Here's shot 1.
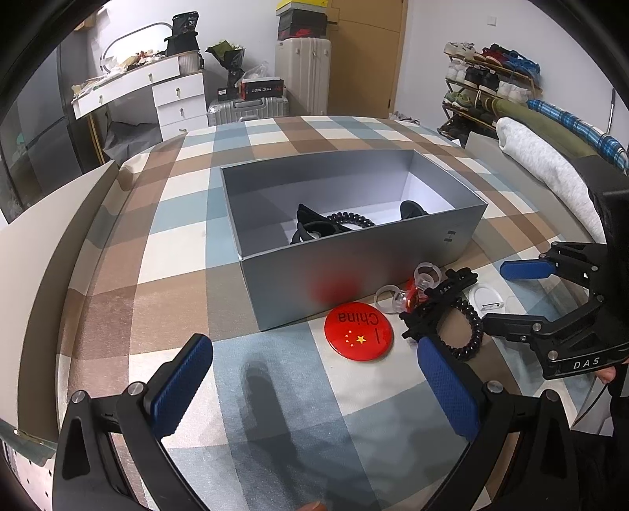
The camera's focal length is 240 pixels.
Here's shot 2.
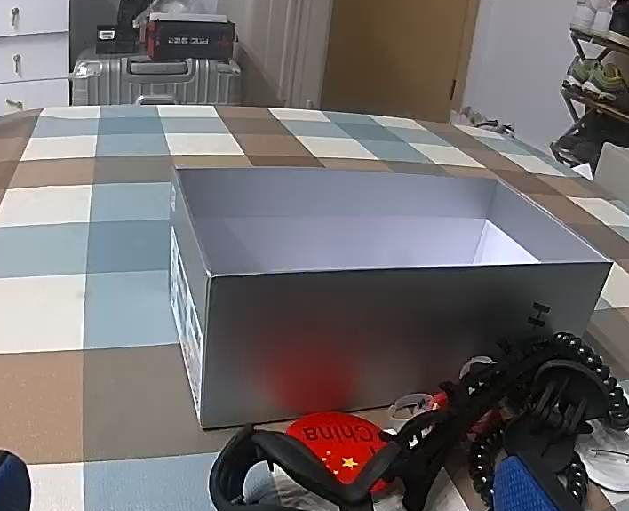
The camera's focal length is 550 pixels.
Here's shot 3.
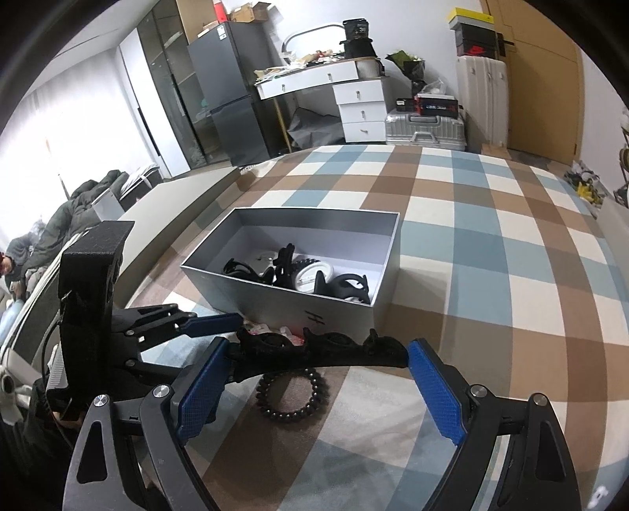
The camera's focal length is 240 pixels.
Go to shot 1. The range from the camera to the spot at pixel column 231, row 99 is 44 inches.
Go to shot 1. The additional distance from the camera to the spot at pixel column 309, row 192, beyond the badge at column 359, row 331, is 2 inches.
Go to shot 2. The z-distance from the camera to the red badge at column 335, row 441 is 7 inches.
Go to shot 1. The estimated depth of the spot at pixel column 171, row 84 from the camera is 38 inches.
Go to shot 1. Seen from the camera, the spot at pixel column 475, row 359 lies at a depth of 5 inches.
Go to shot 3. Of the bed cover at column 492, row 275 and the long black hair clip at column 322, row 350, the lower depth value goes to the long black hair clip.
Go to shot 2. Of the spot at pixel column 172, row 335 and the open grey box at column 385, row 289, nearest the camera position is the open grey box at column 385, row 289.
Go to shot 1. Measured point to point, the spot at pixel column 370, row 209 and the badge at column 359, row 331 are 5 inches apart.
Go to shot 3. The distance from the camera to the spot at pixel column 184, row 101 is 69 inches.
